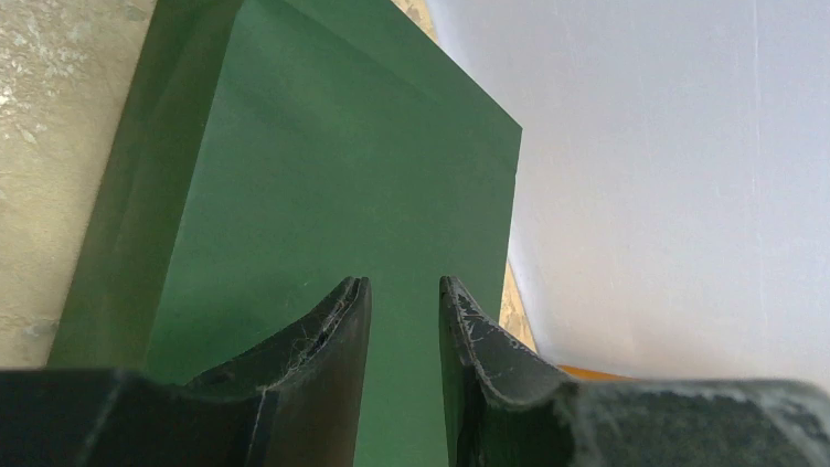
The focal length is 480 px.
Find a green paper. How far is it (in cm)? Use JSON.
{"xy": [315, 158], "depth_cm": 20.0}
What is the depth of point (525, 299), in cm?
58.9
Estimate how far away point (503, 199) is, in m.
0.333
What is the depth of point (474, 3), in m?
0.419
